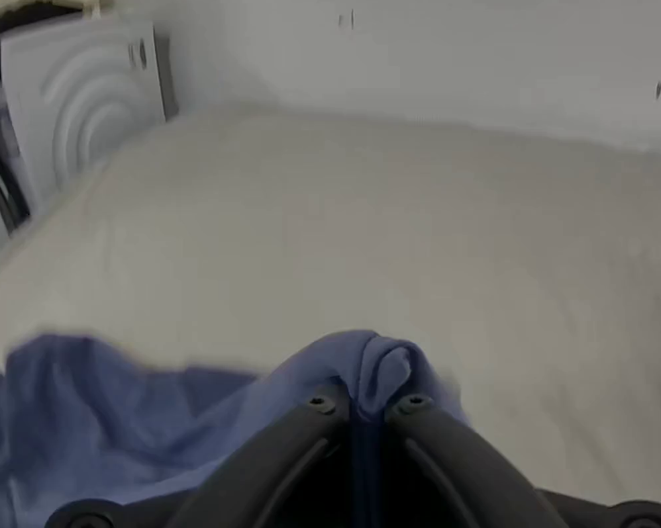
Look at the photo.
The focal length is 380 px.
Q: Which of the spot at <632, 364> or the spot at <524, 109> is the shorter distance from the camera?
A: spot at <632, 364>
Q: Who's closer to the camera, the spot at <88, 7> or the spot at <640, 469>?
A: spot at <640, 469>
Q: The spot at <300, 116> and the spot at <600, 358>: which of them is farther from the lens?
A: spot at <300, 116>
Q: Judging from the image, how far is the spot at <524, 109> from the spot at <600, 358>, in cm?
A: 87
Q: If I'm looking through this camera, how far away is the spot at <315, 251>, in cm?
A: 53
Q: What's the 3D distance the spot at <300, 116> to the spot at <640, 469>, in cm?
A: 115
